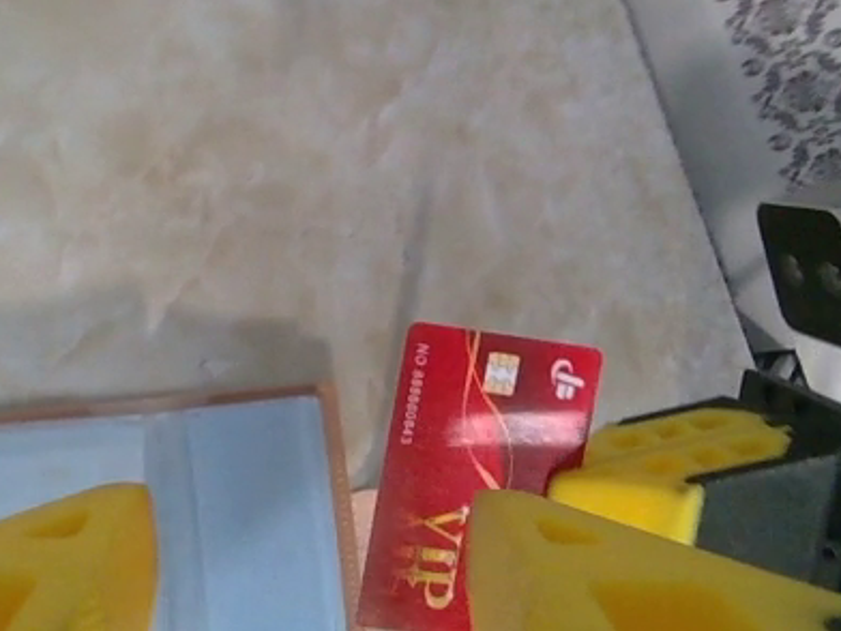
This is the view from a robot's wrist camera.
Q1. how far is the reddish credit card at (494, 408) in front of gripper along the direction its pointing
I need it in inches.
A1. 4.3in

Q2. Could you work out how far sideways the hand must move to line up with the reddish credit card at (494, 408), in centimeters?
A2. right by 4.8cm

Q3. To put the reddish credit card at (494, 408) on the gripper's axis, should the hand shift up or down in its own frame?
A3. down

